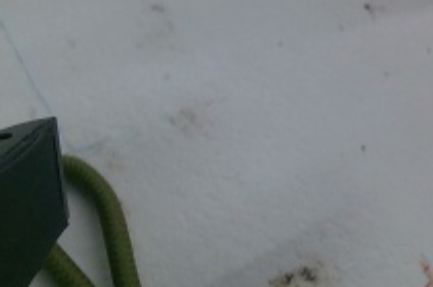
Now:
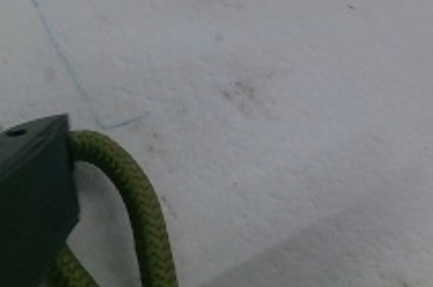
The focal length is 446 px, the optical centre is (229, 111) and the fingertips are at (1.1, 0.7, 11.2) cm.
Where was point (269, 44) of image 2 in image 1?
[209, 78]
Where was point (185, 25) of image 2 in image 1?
[139, 68]
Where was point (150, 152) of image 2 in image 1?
[110, 167]
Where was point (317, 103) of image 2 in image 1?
[248, 123]
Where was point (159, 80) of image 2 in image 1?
[117, 113]
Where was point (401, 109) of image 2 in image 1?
[321, 124]
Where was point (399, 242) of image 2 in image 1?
[316, 231]
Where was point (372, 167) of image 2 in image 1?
[294, 171]
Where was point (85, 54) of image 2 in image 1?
[59, 96]
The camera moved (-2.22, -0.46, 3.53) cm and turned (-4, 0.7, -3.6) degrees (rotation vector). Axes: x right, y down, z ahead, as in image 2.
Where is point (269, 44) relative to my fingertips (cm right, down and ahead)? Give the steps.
Same point in image 1: (209, 78)
Lens distortion: small
Without the rotation = (209, 78) rotated by (4, -0.7, 3.6) degrees = (206, 45)
Disparity in x = 206 - 269 = -63 px
Pixels from centre = 206 - 229 = -23 px
Depth = (focal length · move right - pixels from centre · move ahead) / disparity = (446 · (-2.22) - (-23) · 3.53) / (-63) = (-990.12 - (-81.19)) / (-63) = -908.93 / (-63) = 14.4 cm
Right of the camera = (x - centre x) · depth / focal length = (269 - 229) · 14.4 / 446 = 1.3 cm
Down from the camera = (y - centre y) · depth / focal length = (44 - 111) · 14.4 / 446 = -2.2 cm
Offset = (right, down, depth) - fingertips = (1.3, -2.2, 14.4) - (1.1, 0.7, 11.2) = (0.2, -2.9, 3.2) cm
Would closing now pinch that exact spot? no
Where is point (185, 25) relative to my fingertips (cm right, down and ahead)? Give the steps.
Same point in image 1: (139, 68)
Lens distortion: small
Without the rotation = (139, 68) rotated by (4, -0.7, 3.6) degrees = (136, 30)
Disparity in x = 136 - 185 = -49 px
Pixels from centre = 136 - 229 = -93 px
Depth = (focal length · move right - pixels from centre · move ahead) / disparity = (446 · (-2.22) - (-93) · 3.53) / (-49) = (-990.12 - (-328.29)) / (-49) = -661.83 / (-49) = 13.5 cm
Right of the camera = (x - centre x) · depth / focal length = (185 - 229) · 13.5 / 446 = -1.3 cm
Down from the camera = (y - centre y) · depth / focal length = (25 - 111) · 13.5 / 446 = -2.6 cm
Offset = (right, down, depth) - fingertips = (-1.3, -2.6, 13.5) - (1.1, 0.7, 11.2) = (-2.4, -3.3, 2.3) cm
Would closing now pinch that exact spot? no
